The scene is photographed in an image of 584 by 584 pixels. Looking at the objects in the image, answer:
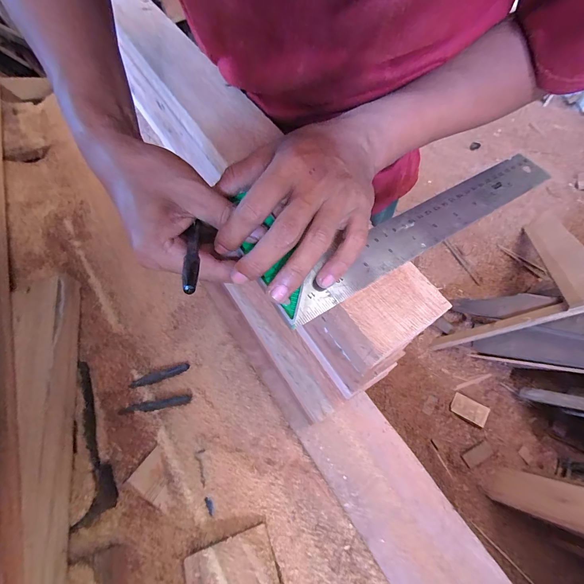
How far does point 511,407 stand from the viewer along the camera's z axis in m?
1.216

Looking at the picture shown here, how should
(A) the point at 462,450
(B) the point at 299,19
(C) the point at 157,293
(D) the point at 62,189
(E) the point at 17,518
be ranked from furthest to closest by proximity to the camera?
(A) the point at 462,450 > (D) the point at 62,189 > (C) the point at 157,293 > (E) the point at 17,518 > (B) the point at 299,19

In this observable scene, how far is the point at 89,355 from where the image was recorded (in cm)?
53.7

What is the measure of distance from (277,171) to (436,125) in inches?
6.47

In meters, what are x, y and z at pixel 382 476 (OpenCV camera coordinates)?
(0.127, 0.259, 0.423)

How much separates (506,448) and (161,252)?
54.53 inches

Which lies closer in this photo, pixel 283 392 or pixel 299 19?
pixel 299 19

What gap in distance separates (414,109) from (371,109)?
3.5 cm

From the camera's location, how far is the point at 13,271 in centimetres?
58.2

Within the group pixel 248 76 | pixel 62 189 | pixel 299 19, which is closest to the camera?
pixel 299 19

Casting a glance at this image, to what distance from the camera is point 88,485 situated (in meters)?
0.433

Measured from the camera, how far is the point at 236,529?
0.426 metres

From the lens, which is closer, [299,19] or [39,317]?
[299,19]

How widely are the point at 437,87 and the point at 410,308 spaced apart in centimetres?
19.1

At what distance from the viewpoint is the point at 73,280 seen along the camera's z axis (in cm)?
58.2

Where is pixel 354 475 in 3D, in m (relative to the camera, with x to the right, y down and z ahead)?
(0.087, 0.256, 0.422)

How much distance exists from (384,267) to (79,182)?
0.911 meters

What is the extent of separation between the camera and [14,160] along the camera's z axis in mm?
786

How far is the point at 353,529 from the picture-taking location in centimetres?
39.4

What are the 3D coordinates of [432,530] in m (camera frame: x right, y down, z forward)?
(0.184, 0.312, 0.394)

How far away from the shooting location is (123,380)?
523 millimetres

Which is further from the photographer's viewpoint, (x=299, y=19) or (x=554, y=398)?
(x=554, y=398)

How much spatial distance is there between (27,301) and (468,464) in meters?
1.354
